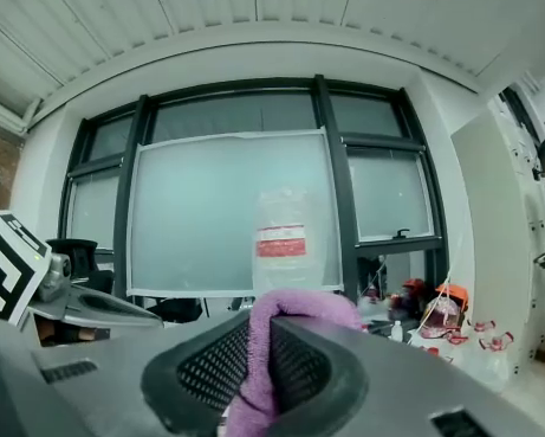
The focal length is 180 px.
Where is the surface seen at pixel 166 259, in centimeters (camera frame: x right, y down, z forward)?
(-77.7, 30.4, 116.7)

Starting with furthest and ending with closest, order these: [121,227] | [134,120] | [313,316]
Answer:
[134,120] > [121,227] > [313,316]

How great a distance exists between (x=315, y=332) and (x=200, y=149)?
4.863 feet

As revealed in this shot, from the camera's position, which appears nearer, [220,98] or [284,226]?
[284,226]

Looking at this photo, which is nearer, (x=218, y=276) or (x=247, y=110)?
(x=218, y=276)

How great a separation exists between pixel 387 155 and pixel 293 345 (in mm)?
1685

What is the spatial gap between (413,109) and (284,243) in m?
1.90

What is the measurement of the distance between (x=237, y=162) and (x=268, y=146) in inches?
10.89

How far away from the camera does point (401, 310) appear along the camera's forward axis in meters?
1.28

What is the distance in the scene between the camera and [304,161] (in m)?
1.30

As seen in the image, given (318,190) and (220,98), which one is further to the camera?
(220,98)

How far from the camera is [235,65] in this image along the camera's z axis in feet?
4.03

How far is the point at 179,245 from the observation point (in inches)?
46.64

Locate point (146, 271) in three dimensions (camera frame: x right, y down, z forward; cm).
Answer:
(-95.8, 40.5, 114.7)

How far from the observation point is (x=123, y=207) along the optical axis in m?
1.12

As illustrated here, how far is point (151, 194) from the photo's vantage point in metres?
1.23

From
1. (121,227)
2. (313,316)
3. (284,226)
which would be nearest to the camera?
(313,316)

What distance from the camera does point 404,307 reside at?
128.1 cm

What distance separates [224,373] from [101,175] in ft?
6.59

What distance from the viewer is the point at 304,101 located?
1.48m

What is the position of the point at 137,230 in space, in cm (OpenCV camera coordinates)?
(-105.3, 9.1, 118.8)

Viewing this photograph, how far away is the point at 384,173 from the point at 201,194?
1441 mm

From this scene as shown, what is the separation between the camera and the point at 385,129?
1463 mm
